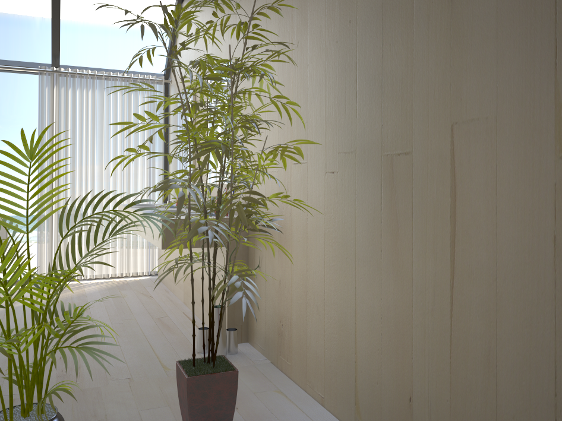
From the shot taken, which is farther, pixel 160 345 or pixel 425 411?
pixel 160 345

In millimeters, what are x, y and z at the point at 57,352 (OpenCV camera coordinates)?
(-1294, 819, 3119)

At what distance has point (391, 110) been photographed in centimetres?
185

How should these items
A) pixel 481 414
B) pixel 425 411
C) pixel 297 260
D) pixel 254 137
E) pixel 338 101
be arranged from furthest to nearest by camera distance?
pixel 254 137 → pixel 297 260 → pixel 338 101 → pixel 425 411 → pixel 481 414

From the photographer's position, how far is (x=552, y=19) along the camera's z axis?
123 centimetres

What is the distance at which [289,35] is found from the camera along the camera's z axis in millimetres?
2660

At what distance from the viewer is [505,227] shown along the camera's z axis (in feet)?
4.54

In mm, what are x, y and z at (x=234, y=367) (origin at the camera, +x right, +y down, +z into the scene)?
(-179, 611, 2089)

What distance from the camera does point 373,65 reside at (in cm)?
195

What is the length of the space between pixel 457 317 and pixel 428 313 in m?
0.14

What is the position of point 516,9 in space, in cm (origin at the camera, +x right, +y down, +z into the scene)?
(61, -52, 132)

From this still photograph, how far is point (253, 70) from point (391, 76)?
0.59 metres

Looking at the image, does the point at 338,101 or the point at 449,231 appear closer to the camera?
the point at 449,231

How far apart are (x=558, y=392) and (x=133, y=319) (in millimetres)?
3129

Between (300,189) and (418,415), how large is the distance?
1.17 meters

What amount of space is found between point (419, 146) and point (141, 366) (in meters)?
1.98

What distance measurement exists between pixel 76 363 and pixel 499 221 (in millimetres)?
1333

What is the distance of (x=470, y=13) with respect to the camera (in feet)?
4.85

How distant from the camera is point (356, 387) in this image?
2110 mm

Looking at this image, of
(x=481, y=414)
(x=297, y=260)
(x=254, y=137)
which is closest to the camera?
(x=481, y=414)

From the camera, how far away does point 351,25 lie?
2.08m

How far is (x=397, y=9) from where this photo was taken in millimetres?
1796

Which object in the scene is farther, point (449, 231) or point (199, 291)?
point (199, 291)
